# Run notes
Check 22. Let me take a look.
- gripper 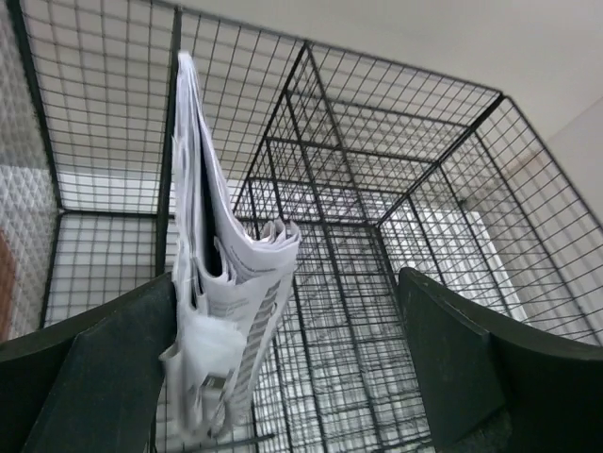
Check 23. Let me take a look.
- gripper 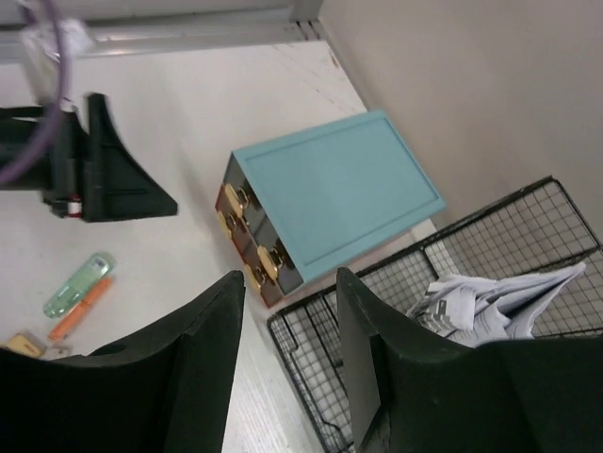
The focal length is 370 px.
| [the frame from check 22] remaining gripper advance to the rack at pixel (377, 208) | 29.5 cm |
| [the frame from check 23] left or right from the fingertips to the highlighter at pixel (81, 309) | left |
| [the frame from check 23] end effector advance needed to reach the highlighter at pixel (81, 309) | 11.4 cm |
